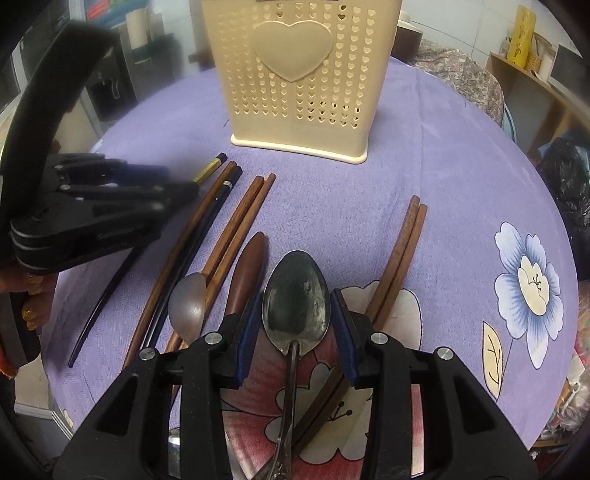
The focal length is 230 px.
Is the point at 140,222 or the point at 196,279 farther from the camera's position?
the point at 196,279

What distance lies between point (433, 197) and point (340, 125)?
0.100 m

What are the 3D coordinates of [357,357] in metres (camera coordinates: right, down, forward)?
(0.021, 0.041, 0.068)

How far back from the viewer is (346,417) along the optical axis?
0.091 metres

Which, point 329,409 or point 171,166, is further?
point 171,166

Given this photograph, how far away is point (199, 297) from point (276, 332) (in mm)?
47

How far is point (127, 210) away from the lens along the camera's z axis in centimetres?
8.5

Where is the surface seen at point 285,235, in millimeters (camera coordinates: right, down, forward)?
(-7, -2, 150)

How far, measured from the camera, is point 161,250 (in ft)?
0.470

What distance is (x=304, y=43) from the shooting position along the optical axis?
4.22 inches

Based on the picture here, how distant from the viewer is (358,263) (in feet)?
0.456

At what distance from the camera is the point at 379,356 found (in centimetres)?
6.7

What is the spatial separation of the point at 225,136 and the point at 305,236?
0.146 m

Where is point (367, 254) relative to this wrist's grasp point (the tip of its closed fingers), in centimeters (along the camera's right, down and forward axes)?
(4.6, -2.6, 1.3)

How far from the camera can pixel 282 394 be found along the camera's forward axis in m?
0.099

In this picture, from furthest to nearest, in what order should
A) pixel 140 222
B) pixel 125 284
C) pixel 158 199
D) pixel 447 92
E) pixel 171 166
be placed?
pixel 447 92 → pixel 171 166 → pixel 125 284 → pixel 158 199 → pixel 140 222

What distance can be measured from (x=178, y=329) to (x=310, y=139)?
174 mm

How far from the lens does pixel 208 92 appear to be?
0.284 metres

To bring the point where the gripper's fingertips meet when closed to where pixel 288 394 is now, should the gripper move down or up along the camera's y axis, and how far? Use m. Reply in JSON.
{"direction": "down", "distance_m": 0.044}

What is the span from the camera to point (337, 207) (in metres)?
0.162

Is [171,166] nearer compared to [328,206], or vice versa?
[328,206]

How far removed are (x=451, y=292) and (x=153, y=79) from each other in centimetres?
110.5

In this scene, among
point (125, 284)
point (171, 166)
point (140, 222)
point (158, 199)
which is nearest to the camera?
point (140, 222)

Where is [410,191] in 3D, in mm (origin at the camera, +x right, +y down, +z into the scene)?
(97, -39, 172)

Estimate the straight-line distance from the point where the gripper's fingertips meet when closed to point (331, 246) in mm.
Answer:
41

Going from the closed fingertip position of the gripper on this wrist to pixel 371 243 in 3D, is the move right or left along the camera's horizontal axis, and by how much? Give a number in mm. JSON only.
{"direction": "right", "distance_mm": 50}

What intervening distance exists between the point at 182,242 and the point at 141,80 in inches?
36.12
